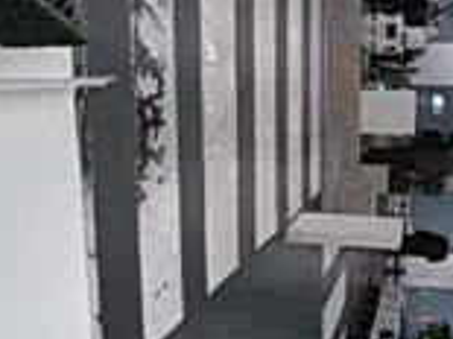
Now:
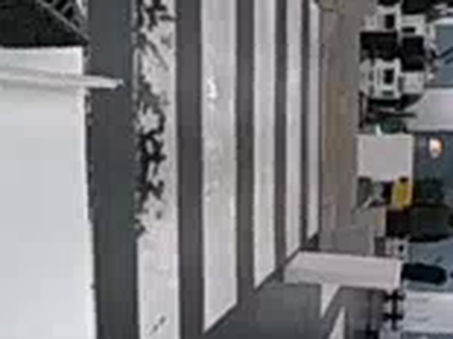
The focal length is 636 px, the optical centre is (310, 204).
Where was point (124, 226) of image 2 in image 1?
[125, 193]
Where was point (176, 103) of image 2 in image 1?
[175, 67]
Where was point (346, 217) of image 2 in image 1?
[348, 176]
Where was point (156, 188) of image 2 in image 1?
[156, 154]
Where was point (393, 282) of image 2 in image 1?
[394, 242]
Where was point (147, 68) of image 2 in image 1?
[144, 31]
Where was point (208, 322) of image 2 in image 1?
[211, 286]
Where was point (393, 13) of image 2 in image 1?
out of view
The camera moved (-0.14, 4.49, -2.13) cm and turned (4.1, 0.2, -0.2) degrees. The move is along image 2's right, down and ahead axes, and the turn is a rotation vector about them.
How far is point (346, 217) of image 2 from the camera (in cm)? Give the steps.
Same point in image 1: (348, 176)
Lens distortion: small
Without the rotation = (348, 176) rotated by (-4.1, -0.2, 0.2) degrees = (346, 222)
Disparity in y = 222 - 217 = 5 px, too small to triangulate
Depth by eye ≈ 767.1 cm
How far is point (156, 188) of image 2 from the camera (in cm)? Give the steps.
Same point in image 1: (156, 154)
Lens distortion: small
Without the rotation = (156, 154) rotated by (-4.1, -0.2, 0.2) degrees = (154, 199)
Disparity in y = 199 - 188 = 11 px
Pixels from centre = 199 - 204 = -5 px
Depth = (focal length * move down - pixels from centre * move ahead) / disparity = (636 * 4.49 - (-5) * (-2.13)) / 11 = (2855.64 - 10.65) / 11 = 2844.99 / 11 = 258.6 cm
